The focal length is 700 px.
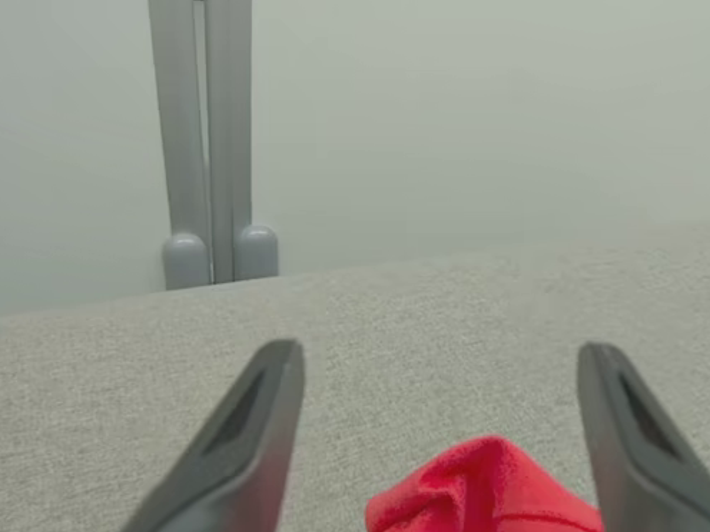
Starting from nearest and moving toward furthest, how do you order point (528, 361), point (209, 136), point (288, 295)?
point (528, 361), point (288, 295), point (209, 136)

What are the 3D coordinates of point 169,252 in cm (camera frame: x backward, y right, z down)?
(-66.1, -16.8, -1.2)

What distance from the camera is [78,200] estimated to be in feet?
2.030

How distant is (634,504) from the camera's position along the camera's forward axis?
0.249ft

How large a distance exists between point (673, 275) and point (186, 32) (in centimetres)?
41.2

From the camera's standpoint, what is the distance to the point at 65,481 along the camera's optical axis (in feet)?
0.839

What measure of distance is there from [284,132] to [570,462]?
1.479ft

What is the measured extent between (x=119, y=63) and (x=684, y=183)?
2.183 ft

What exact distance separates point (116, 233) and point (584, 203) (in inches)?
20.35

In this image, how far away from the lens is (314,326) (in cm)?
35.5

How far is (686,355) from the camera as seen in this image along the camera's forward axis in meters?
0.349

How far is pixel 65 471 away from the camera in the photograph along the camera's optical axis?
261mm

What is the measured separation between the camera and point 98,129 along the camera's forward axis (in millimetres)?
593

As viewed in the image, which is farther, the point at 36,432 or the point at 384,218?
the point at 384,218

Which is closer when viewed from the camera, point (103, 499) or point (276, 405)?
point (276, 405)

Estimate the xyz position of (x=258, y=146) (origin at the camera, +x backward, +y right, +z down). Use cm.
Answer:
(-64.9, -8.5, -10.7)

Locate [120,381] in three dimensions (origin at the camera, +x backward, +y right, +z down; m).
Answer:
(-0.307, -0.100, 0.050)

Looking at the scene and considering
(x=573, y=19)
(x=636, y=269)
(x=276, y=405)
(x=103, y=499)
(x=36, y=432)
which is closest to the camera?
(x=276, y=405)

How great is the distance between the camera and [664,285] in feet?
1.373

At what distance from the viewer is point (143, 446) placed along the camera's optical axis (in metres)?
0.272

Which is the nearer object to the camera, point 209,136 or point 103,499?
point 103,499

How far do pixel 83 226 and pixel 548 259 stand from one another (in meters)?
0.405

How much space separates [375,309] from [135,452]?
5.89 inches
